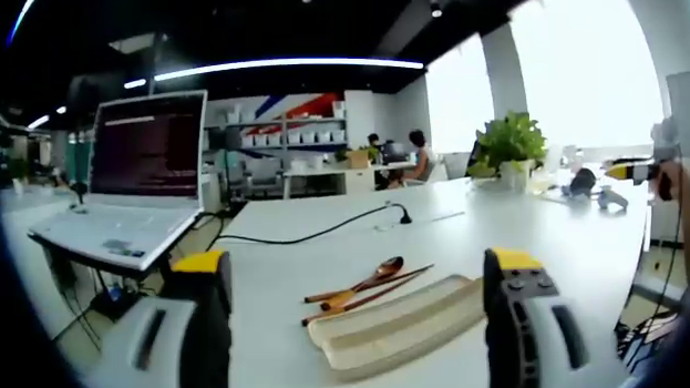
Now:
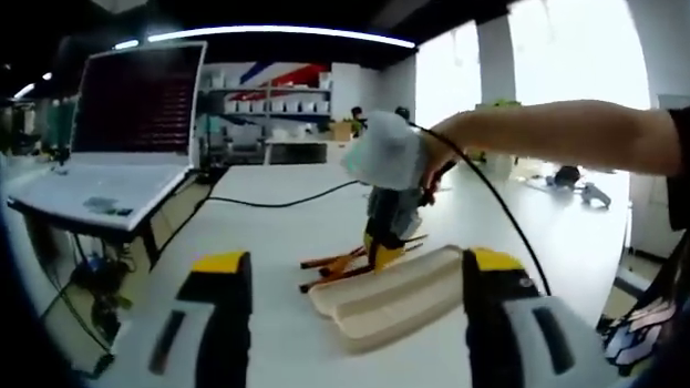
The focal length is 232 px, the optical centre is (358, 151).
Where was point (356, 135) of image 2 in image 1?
[373, 162]
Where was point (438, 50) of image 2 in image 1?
[446, 68]
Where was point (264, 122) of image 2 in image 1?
[282, 154]
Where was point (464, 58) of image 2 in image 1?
[473, 72]
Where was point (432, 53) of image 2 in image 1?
[441, 72]
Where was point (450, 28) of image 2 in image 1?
[455, 44]
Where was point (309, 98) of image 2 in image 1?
[325, 127]
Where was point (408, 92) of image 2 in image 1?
[421, 114]
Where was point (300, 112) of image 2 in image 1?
[317, 142]
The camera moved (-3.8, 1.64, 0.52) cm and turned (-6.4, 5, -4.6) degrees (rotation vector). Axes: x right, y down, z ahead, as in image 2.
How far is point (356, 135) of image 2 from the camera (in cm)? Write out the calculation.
In image 1: (373, 162)
Lens distortion: small
With the camera's turn undone = (373, 162) rotated by (6.4, -5, 4.6) degrees = (353, 136)
Shift in x = 353 − 356 = -3 px, too small to triangulate
Depth ≈ 345.8 cm
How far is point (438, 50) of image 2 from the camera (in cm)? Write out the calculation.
In image 1: (446, 68)
Lens distortion: too large to triangulate
Depth ≈ 379.0 cm
